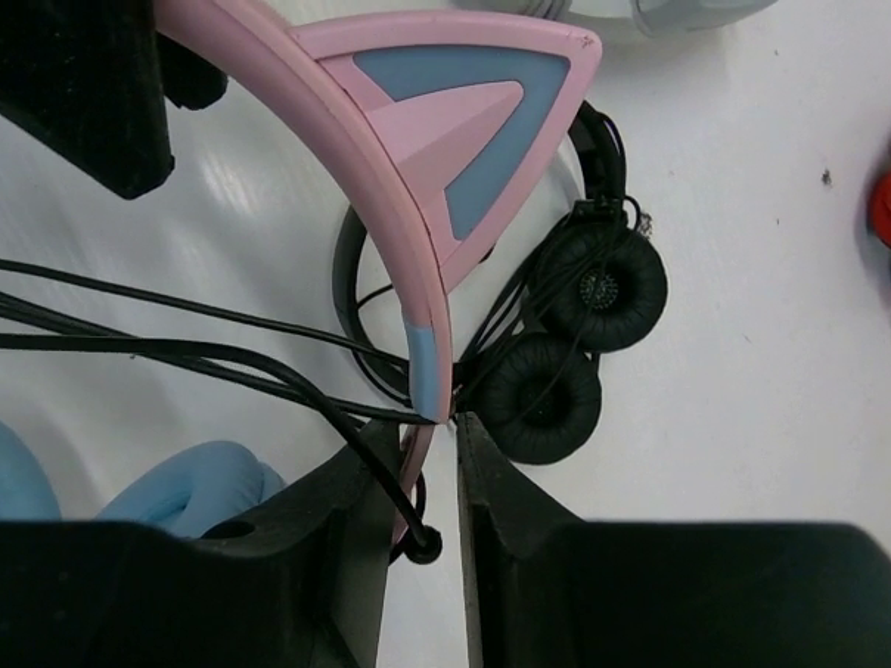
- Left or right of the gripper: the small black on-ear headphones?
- right
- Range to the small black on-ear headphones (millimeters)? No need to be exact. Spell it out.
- two hundred ninety-six millimetres
